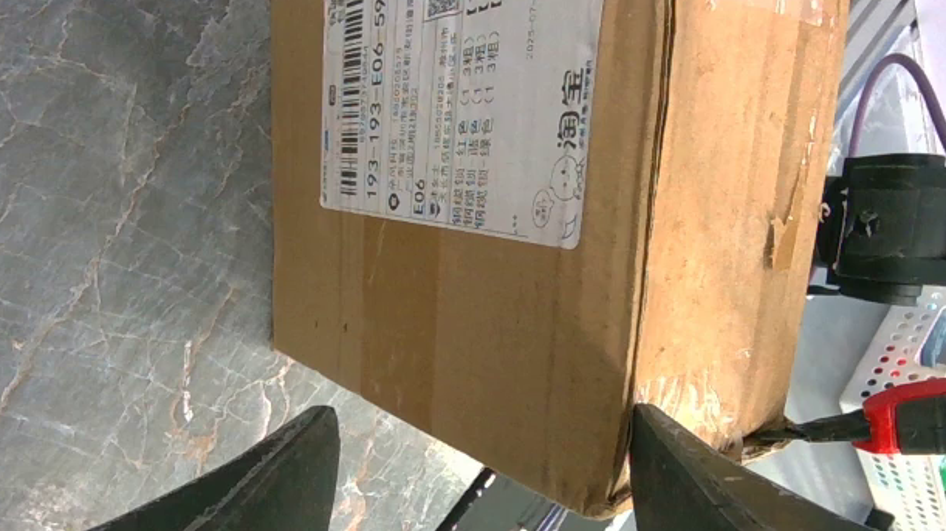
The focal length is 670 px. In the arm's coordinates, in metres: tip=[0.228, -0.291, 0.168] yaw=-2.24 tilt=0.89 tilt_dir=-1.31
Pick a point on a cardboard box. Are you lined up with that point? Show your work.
Cardboard box: pixel (505, 338)
Where the gripper would land, going straight down: (246, 312)
Gap right in the picture ≈ 0.012 m
Gap up in the picture ≈ 0.016 m, ignoring height (the point only appears below the landing spot because of the viewpoint)
Picture right, in the arm's axes = (cos(yaw), sin(yaw)) = (cos(-2.24), sin(-2.24)) = (-0.620, -0.784)
Picture up, in the arm's axes = (-sin(yaw), cos(yaw)) = (0.784, -0.620)
Move = gap right · picture right + gap up · picture up = 0.012 · (-0.620, -0.784) + 0.016 · (0.784, -0.620) = (0.005, -0.019) m
New position = tip + move = (0.228, -0.291) + (0.005, -0.019) = (0.233, -0.310) m
Length of the move = √(0.005² + (-0.019)²) = 0.01965 m
Lined up (within 0.02 m)? 0.01965 < 0.02, so yes
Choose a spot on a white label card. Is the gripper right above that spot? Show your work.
White label card: pixel (459, 34)
Where the gripper would land, going straight down: (246, 312)
Gap right in the picture ≈ 0.013 m
Gap up in the picture ≈ 0.085 m
Picture right, in the arm's axes = (cos(yaw), sin(yaw)) = (cos(-2.24), sin(-2.24)) = (-0.620, -0.784)
Picture up, in the arm's axes = (-sin(yaw), cos(yaw)) = (0.784, -0.620)
Move = gap right · picture right + gap up · picture up = 0.013 · (-0.620, -0.784) + 0.085 · (0.784, -0.620) = (0.059, -0.063) m
New position = tip + move = (0.228, -0.291) + (0.059, -0.063) = (0.287, -0.354) m
Length of the move = √(0.059² + (-0.063)²) = 0.086 m
Lined up (within 0.02 m)? 0.086 ≥ 0.02, so no
